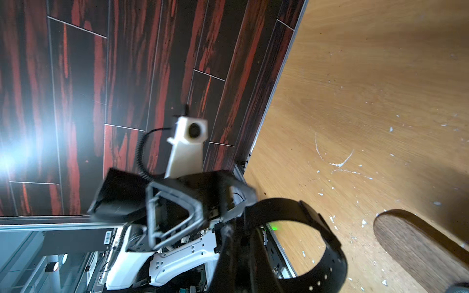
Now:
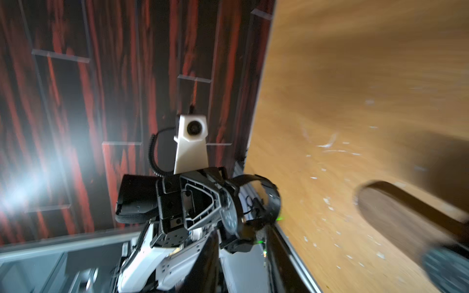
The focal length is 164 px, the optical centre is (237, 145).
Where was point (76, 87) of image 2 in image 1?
[88, 62]
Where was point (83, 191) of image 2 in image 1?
[76, 171]
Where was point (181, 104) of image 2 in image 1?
[192, 98]
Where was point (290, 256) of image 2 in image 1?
[284, 268]
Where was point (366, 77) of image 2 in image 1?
[390, 105]
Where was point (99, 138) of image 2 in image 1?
[102, 118]
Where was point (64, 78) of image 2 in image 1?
[77, 51]
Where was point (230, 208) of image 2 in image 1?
moved
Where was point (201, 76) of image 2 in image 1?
[216, 74]
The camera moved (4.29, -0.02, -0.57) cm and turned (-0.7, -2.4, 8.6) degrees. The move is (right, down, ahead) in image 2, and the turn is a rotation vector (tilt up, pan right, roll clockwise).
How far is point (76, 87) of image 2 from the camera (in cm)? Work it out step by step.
Match in image 1: (88, 62)
Lens distortion: small, but non-square pixels can throw off triangulation
Estimated depth ~ 45.7 cm
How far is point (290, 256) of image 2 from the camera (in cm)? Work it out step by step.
Match in image 1: (284, 268)
Lens distortion: small, but non-square pixels can throw off triangulation
Estimated depth ~ 41.4 cm
